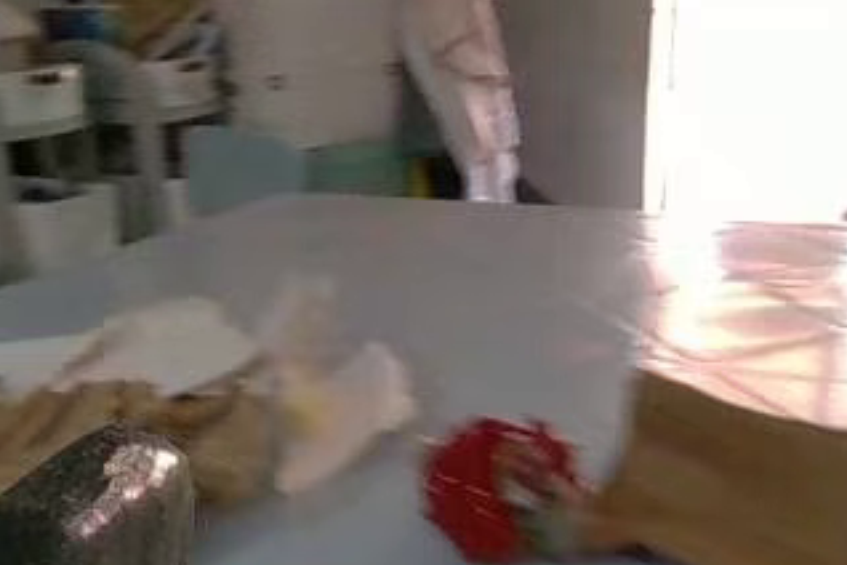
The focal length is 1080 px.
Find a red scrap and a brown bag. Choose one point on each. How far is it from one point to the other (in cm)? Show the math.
Red scrap: pixel (496, 486), depth ~ 32.8 cm
Brown bag: pixel (763, 507), depth ~ 35.1 cm
Difference in the image plane ~ 8.9 cm
Depth difference = 35.1 - 32.8 = 2.3 cm
Distance = sqrt(difference in the image plane**2 + depth difference**2) = sqrt(8.9**2 + 2.3**2) = 9.2 cm
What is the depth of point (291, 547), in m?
0.358
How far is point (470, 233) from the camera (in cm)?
85.3
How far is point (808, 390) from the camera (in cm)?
51.1
